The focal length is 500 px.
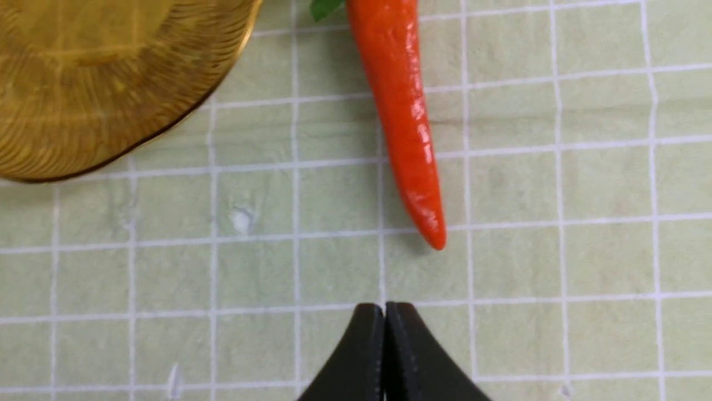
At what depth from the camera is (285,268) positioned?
0.934 ft

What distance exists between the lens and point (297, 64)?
0.960 feet

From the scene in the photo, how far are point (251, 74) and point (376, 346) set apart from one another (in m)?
0.237

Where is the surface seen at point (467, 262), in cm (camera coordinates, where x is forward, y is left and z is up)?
(27.6, -5.5, -2.9)

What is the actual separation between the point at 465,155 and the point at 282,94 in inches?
4.36

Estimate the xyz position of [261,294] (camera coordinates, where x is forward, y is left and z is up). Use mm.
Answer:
(285, 60, -48)

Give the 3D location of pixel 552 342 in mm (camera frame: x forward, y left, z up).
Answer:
(271, -99, -71)

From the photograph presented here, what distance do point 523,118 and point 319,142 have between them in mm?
115

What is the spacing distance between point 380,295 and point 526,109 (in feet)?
0.427

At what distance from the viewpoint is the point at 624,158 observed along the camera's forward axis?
273 millimetres

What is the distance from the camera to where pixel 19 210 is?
300 mm

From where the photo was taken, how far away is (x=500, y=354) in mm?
273

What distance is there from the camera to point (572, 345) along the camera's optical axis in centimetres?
27.0

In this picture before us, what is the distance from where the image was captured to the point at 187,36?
29.8 cm

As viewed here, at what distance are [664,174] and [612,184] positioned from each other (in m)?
0.027

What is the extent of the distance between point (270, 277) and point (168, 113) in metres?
0.108

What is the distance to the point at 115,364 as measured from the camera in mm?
289

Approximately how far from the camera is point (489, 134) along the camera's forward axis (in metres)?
0.280
